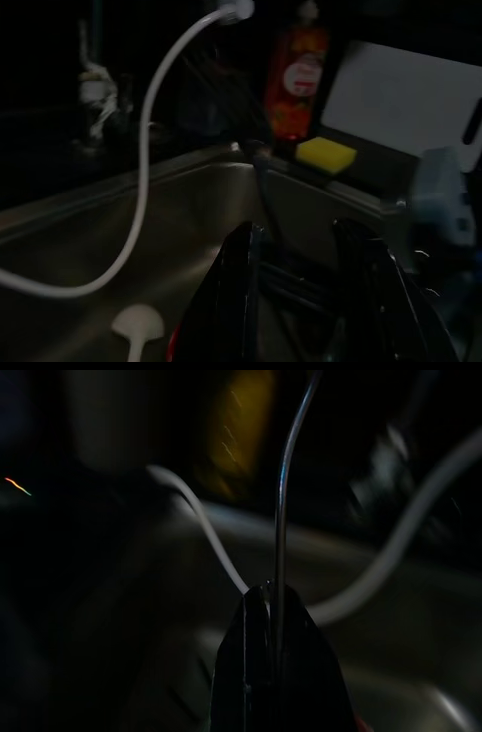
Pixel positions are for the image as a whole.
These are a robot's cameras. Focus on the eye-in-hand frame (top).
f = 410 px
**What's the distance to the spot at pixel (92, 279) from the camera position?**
52.4 centimetres

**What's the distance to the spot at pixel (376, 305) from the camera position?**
7.2 centimetres

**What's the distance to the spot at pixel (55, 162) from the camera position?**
50.5 centimetres

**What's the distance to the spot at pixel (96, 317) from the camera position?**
52.6 centimetres

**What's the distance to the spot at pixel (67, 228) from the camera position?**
47.6 centimetres

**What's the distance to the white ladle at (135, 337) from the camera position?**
54.2 centimetres

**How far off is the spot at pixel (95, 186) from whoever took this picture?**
50.8 centimetres

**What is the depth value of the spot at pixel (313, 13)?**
66.3 centimetres

